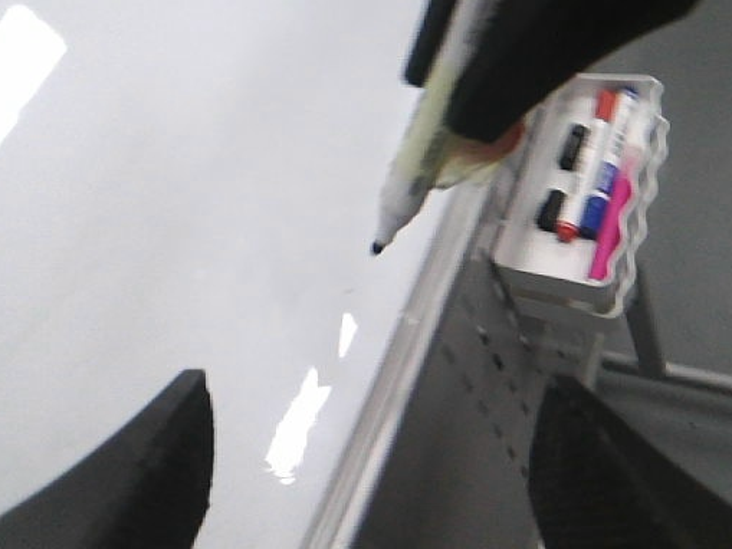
### What distance separates the spot at pixel (384, 207) from the camera?
About 23.9 cm

### How far into the scene is the spot at pixel (15, 2), counting from the camera?
About 32.6 cm

### Of the spot at pixel (131, 302) and the spot at pixel (620, 170), which lies nearer to the camera?
The spot at pixel (131, 302)

### Compute the norm of the vector from the spot at pixel (564, 239) to the spot at pixel (384, 207).
About 32.7 cm

### From the camera, how far is the spot at pixel (565, 111)?
About 59.4 cm

### quick check: the spot at pixel (564, 239) or the spot at pixel (17, 6) closer to cam?
The spot at pixel (17, 6)

### Determine the distance from the spot at pixel (565, 111) to the spot at pixel (131, 302).
About 42.3 cm

